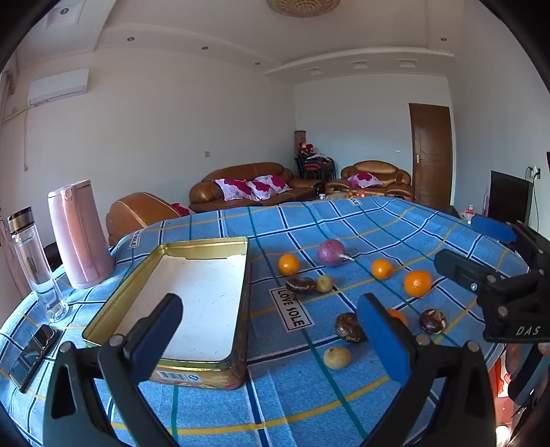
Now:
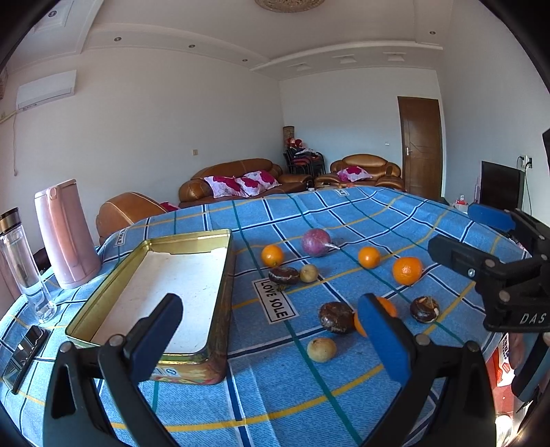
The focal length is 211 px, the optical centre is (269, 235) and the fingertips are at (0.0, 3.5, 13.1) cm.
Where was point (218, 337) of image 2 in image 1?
[240, 344]
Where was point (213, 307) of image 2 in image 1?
[236, 316]
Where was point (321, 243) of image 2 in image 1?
[336, 254]
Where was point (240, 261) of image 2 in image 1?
[256, 268]
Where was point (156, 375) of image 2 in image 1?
[176, 380]
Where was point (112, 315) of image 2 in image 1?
[128, 318]
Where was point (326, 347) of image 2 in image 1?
[342, 356]
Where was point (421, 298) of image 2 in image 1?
[430, 310]
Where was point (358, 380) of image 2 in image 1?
[369, 386]
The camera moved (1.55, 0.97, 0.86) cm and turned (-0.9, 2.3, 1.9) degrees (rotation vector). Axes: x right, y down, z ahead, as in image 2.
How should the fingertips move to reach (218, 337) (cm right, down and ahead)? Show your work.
Match in image 1: (240, 344)
Lens distortion: too large to triangulate
Estimated depth ~ 17.3 cm
Right of the camera ~ -4.7 cm
Down from the camera ~ 9.3 cm
From the fingertips = (right, down, depth) - fingertips = (-4.7, 9.3, 17.3) - (0.0, 3.5, 13.1) = (-4.7, 5.8, 4.2) cm
Between the fingers? no
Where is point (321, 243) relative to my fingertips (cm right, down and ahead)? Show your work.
Match in image 1: (336, 254)
Lens distortion: small
With the camera's turn undone = (336, 254) rotated by (0.9, -2.3, -1.9) degrees = (327, 248)
Shift in x = 327 - 321 = 6 px, too small to triangulate
Estimated depth ~ 33.8 cm
Right of the camera ~ 8.6 cm
Down from the camera ~ 1.4 cm
From the fingertips = (right, down, depth) - fingertips = (8.6, 1.4, 33.8) - (0.0, 3.5, 13.1) = (8.6, -2.1, 20.7) cm
Between the fingers? no
